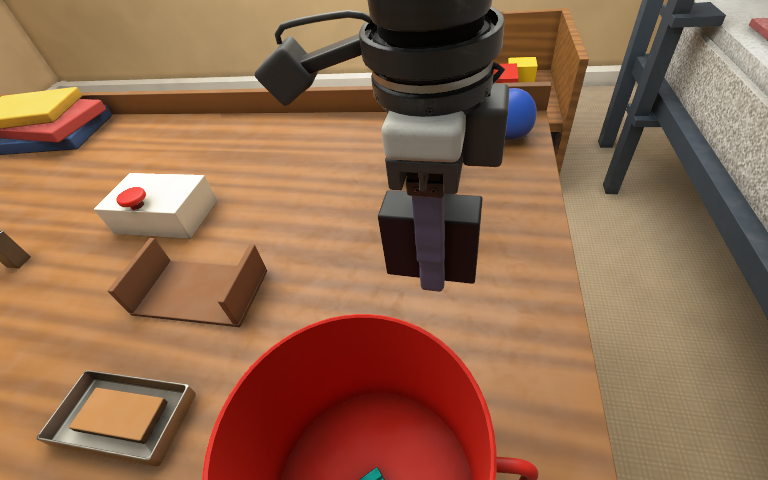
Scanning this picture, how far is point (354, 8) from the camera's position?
8.149ft

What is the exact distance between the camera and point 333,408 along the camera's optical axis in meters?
0.486

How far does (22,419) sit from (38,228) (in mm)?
450

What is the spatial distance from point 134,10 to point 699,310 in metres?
3.592

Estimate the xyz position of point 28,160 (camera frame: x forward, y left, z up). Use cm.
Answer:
(102.1, 90.8, 20.3)

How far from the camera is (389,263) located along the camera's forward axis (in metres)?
0.312

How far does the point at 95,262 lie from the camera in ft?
2.378

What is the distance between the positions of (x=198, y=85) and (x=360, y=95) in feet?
8.229

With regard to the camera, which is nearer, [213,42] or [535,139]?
[535,139]

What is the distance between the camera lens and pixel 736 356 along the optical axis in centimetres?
122.0

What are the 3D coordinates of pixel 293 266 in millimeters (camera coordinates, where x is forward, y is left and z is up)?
(666, 151, -44)

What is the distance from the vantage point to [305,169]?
860 millimetres

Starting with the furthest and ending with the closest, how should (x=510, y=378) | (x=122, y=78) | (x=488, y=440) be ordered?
1. (x=122, y=78)
2. (x=510, y=378)
3. (x=488, y=440)

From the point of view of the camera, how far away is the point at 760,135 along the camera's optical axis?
1.015m

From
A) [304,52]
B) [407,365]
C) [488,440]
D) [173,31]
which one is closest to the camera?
[304,52]

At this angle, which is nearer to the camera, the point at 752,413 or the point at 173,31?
the point at 752,413

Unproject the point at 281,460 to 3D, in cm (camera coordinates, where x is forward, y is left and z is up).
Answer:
(43.7, 11.2, -24.1)

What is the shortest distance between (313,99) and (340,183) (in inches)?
12.70

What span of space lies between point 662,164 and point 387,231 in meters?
2.091

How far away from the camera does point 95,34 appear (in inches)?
115.13

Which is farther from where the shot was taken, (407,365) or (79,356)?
(79,356)

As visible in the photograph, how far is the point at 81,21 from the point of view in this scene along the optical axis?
9.419 feet

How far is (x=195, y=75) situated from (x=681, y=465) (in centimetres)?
347.6
